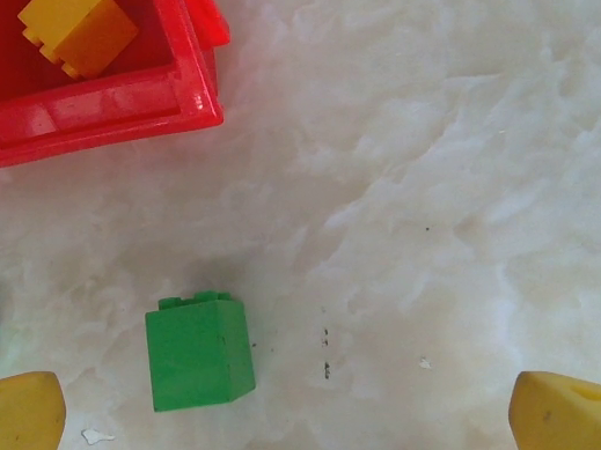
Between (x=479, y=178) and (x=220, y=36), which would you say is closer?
(x=479, y=178)

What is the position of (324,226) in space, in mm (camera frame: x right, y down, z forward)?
(11, 0, 205)

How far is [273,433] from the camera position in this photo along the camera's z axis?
19.2 cm

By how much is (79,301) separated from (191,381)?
88 millimetres

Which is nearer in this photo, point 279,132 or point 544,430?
point 544,430

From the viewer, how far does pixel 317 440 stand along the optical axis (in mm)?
188

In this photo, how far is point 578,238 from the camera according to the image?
18.3 centimetres

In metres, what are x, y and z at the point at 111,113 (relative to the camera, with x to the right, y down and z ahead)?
(-0.082, -0.049, 0.195)

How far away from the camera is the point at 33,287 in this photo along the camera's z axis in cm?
22.8

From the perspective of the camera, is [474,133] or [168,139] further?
[168,139]

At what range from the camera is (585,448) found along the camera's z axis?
7.4cm

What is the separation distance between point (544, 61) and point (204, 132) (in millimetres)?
158

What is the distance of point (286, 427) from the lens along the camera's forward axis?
0.191 metres

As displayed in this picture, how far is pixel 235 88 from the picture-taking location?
226mm

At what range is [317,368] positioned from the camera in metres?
0.194

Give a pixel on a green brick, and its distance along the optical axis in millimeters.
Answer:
[200, 352], 171 millimeters

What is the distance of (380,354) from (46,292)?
167 millimetres

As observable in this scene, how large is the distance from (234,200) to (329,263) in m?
0.054
